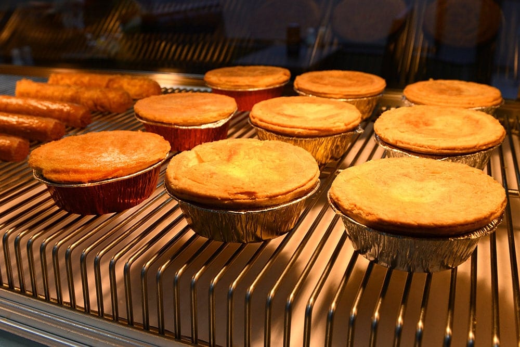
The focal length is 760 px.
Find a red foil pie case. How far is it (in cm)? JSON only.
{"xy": [104, 192], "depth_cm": 63.1}
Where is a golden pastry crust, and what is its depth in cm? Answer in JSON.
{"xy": [418, 196], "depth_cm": 55.6}
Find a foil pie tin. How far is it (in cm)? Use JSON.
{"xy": [413, 246], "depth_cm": 52.3}
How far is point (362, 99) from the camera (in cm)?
82.2
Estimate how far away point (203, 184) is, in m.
0.575
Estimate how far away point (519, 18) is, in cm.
82.3
